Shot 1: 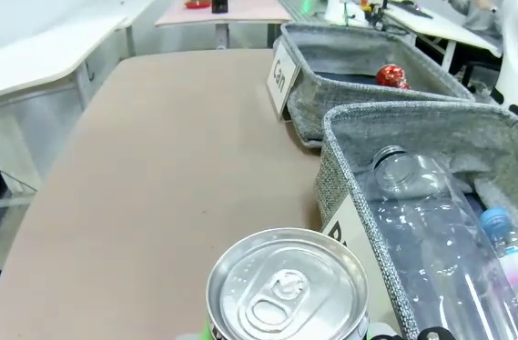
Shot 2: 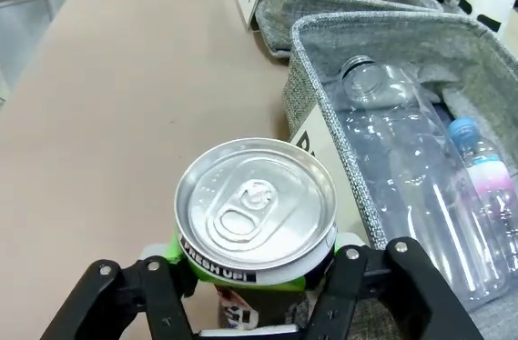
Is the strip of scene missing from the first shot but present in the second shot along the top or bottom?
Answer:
Bottom.
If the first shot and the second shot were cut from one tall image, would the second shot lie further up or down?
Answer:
Down.
